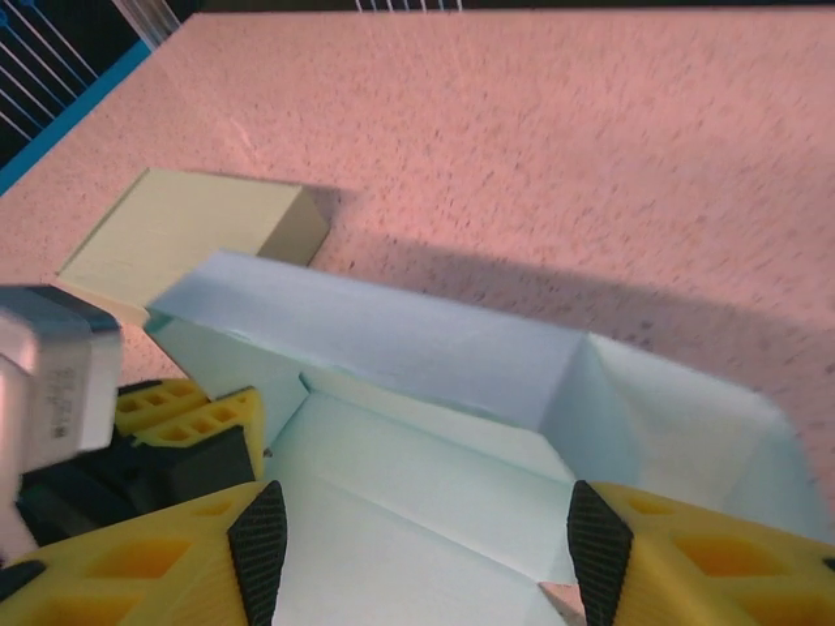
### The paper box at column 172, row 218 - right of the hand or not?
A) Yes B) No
B)

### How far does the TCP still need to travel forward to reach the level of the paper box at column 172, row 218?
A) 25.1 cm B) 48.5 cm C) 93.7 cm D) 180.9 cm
A)

